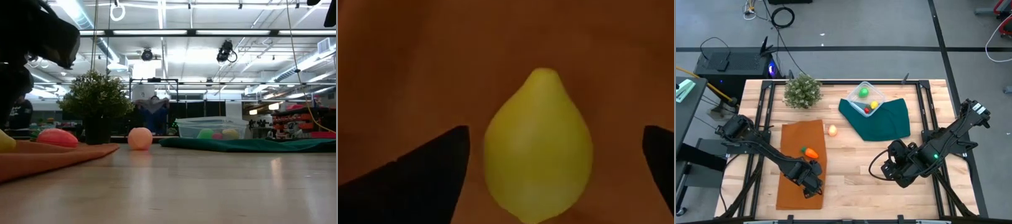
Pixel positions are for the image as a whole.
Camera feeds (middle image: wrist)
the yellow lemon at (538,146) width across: 47 mm
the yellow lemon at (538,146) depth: 105 mm
